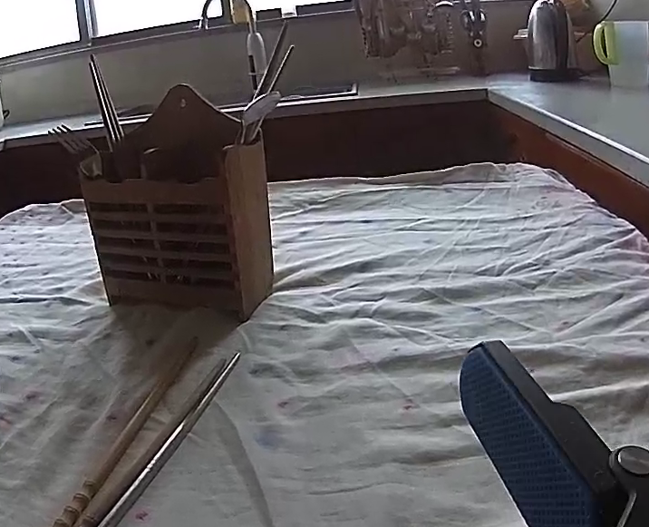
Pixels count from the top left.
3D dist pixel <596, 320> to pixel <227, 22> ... 185 cm
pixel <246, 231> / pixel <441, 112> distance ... 108 cm
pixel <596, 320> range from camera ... 37 cm
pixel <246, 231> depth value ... 44 cm
